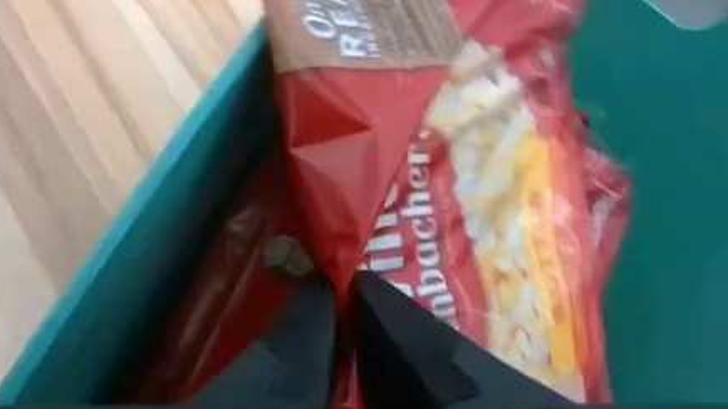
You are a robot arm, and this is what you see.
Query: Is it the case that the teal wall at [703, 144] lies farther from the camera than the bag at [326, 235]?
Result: yes
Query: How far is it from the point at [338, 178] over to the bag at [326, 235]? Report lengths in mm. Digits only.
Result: 11
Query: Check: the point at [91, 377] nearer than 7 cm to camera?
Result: no
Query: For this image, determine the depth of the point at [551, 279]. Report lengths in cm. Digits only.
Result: 14.4
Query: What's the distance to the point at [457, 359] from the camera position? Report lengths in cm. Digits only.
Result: 7.0
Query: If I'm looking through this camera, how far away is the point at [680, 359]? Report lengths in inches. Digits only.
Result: 8.2
